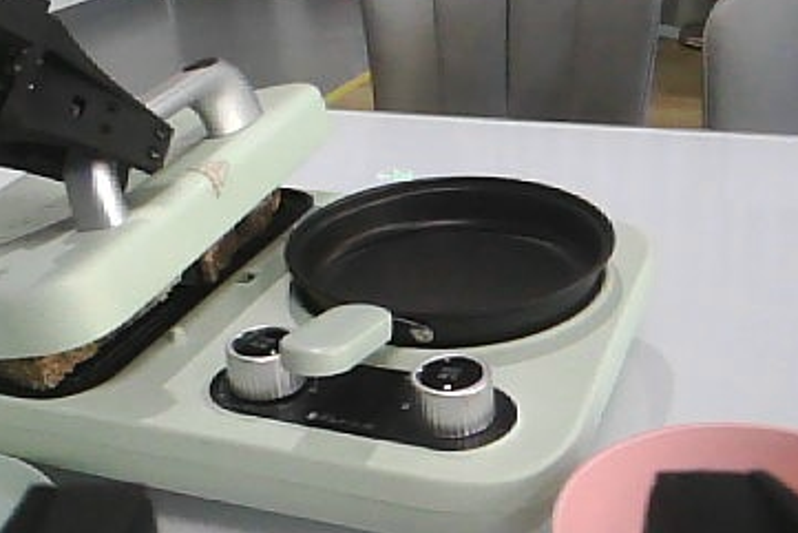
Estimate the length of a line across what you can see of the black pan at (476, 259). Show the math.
Real span ≈ 15.5 cm
Edges: (288, 262), (606, 262)
Span in the image = 606 − 288 = 318 px
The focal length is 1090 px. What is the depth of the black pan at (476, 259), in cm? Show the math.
Distance from the camera = focal length × real span / span in the image = 1090 × 15.5 / 318 = 53.1 cm
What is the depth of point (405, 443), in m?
0.420
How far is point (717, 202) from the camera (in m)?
0.756
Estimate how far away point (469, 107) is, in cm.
187.1
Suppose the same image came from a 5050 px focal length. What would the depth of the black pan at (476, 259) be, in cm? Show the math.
Distance from the camera = focal length × real span / span in the image = 5050 × 15.5 / 318 = 246.1 cm
